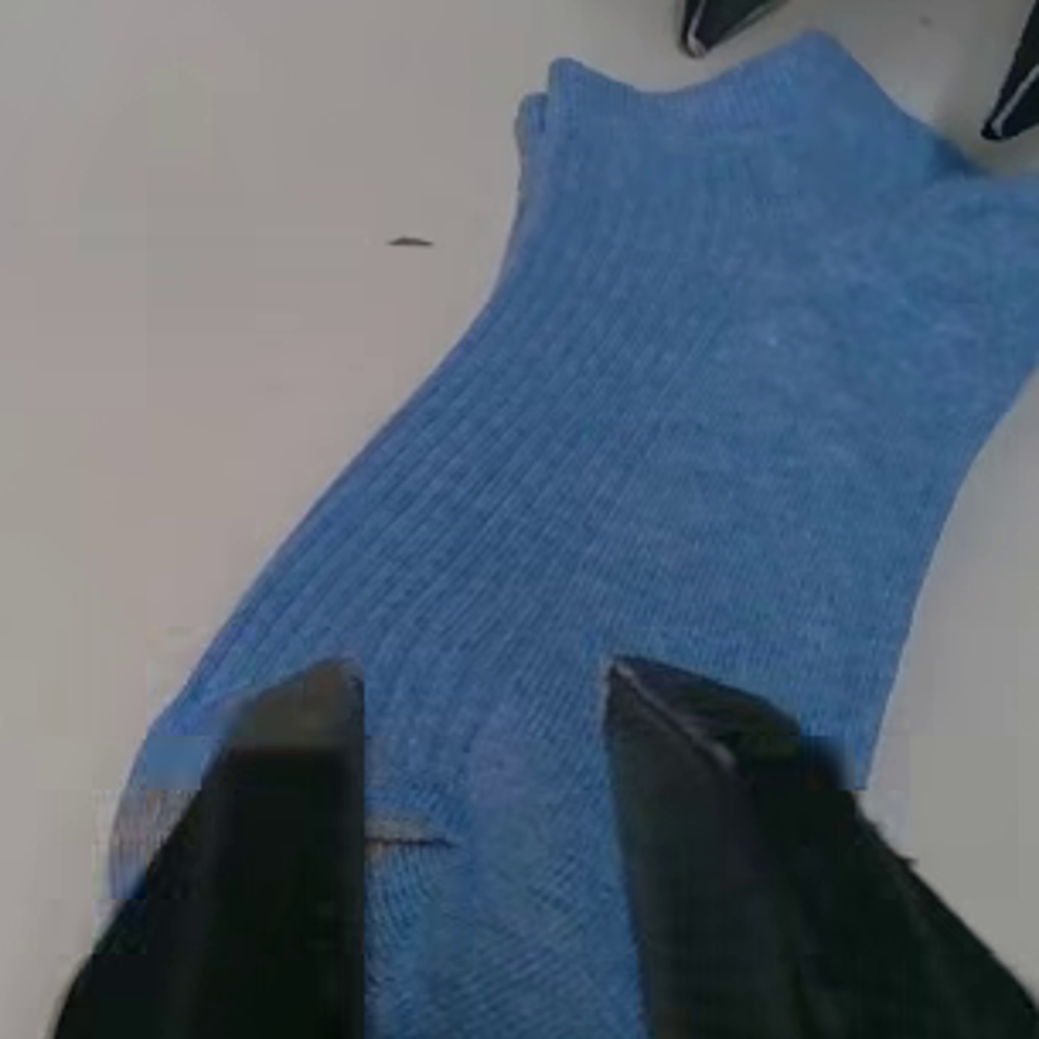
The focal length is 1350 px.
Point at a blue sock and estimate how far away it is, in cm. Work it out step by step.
Location: (700, 434)
Edges: (347, 468), (874, 739)
Apparent span = √((874 - 347)² + (739 - 468)²) = 593 px
Real span ≈ 7.8 cm
Distance from the camera = focal length · real span / apparent span = 1350 · 7.8 / 593 = 17.8 cm
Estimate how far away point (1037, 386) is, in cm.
21.2
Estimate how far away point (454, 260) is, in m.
0.23
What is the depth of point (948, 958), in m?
0.07
